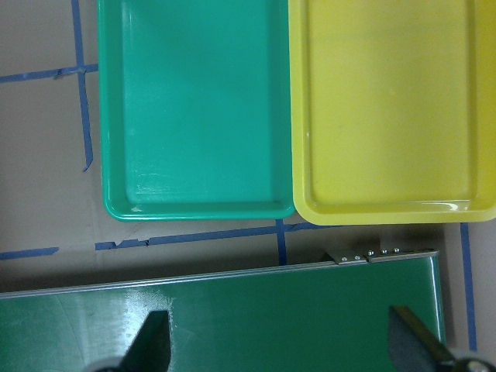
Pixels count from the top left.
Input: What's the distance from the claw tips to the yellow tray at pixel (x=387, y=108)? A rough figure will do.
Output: About 0.38 m
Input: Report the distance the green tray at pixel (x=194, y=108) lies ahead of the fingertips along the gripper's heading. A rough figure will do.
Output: About 0.33 m
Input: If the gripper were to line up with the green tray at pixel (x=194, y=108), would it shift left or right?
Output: Left
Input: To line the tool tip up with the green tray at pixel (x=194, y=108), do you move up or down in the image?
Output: Up
